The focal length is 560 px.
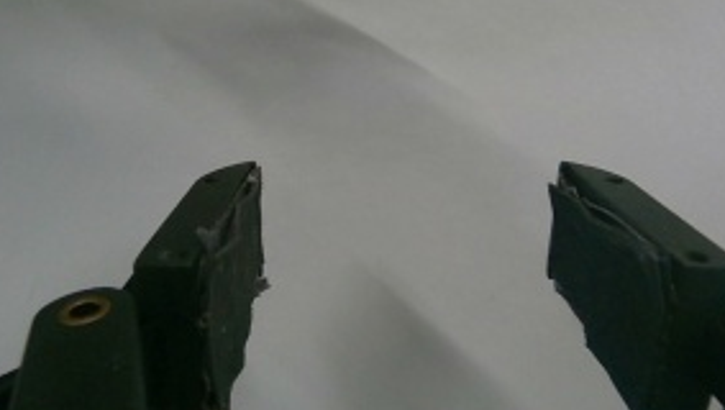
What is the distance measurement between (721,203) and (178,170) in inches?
6.53

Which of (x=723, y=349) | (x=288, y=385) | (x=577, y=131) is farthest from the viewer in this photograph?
(x=577, y=131)

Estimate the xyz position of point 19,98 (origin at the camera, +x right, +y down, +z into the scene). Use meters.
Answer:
(-0.111, -0.034, 0.177)

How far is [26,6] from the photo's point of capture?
0.687ft

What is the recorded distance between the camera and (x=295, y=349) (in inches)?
5.19

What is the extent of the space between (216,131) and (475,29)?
0.377ft

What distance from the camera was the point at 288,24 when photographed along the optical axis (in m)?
0.21

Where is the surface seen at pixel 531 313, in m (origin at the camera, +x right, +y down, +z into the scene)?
(0.043, 0.027, 0.143)

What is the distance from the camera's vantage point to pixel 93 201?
153 mm

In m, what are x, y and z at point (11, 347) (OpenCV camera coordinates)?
(-0.079, 0.032, 0.126)

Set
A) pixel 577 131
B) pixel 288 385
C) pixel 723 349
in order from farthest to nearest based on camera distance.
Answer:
pixel 577 131
pixel 288 385
pixel 723 349

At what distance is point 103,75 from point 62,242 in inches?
2.74

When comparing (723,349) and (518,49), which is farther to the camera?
(518,49)

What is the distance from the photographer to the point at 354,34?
213 mm

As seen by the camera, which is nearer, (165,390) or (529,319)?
(165,390)

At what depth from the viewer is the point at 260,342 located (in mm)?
132

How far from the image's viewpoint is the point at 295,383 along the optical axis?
12.7cm

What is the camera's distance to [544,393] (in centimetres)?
13.0

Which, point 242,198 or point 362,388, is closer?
point 242,198

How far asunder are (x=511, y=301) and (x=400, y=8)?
0.451 feet

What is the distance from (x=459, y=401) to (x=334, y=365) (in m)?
0.03

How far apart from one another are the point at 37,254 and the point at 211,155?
2.10 inches

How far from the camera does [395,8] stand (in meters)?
0.23
